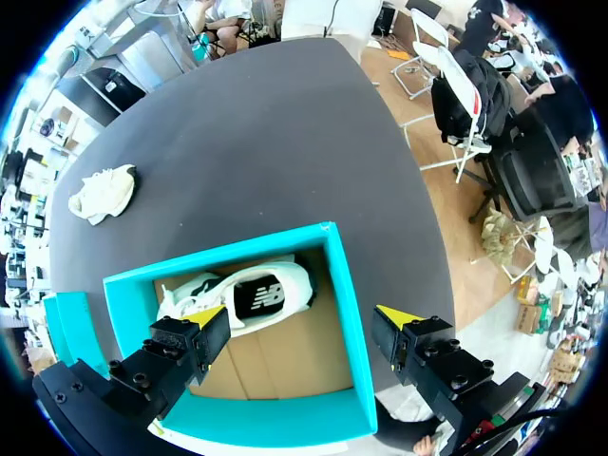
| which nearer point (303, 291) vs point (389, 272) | point (303, 291) |
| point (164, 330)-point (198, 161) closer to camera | point (164, 330) |
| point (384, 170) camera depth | 35.1 cm |
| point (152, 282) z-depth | 32.7 cm |
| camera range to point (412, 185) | 34.5 cm |
